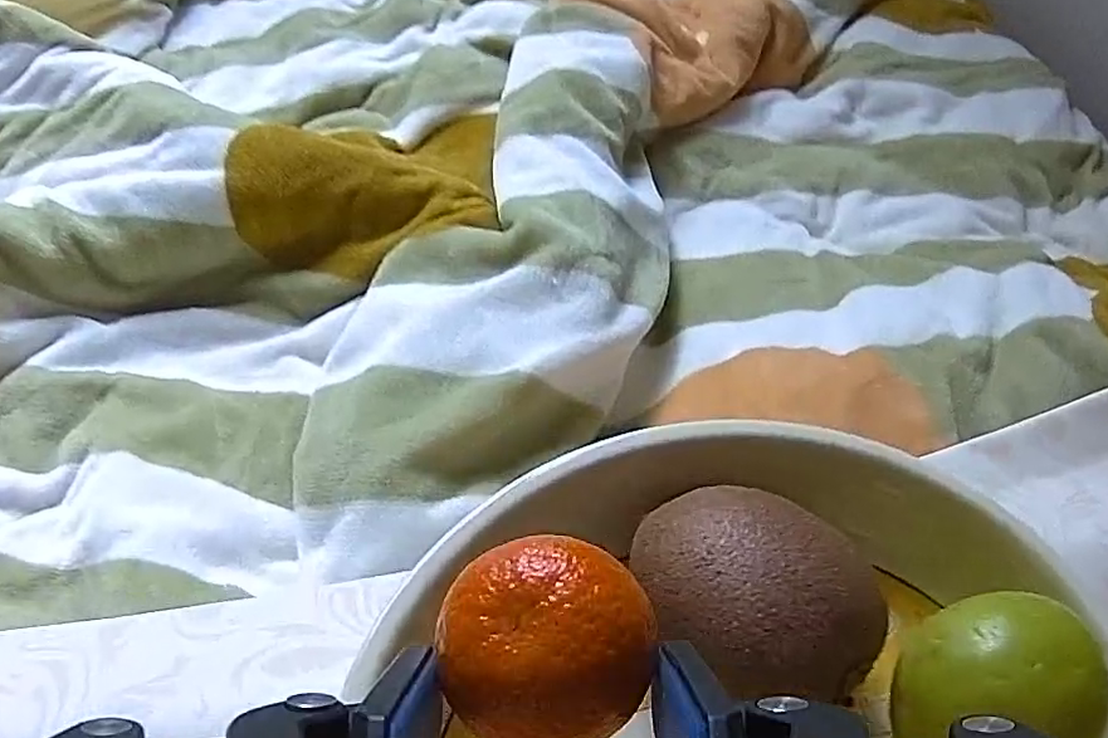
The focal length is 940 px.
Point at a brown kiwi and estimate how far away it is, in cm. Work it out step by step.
Location: (747, 577)
Edge pixels: (652, 511), (865, 671)
Size in pixels = √((865 − 652)² + (671 − 511)²) = 266 px
Physical size ≈ 5.9 cm
Distance = focal length × physical size / size in pixels = 940 × 5.9 / 266 = 20.8 cm
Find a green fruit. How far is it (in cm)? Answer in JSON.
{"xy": [1020, 656], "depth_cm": 17.6}
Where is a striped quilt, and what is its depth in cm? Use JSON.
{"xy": [181, 231], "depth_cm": 51.0}
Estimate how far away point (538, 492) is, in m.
0.211
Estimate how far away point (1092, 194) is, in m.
0.669
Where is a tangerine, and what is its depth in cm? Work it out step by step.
Location: (545, 629)
Edge pixels: (436, 624), (653, 668)
Size in pixels = √((653 − 436)² + (668 − 624)²) = 221 px
Physical size ≈ 3.2 cm
Distance = focal length × physical size / size in pixels = 940 × 3.2 / 221 = 13.6 cm
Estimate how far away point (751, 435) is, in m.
0.224
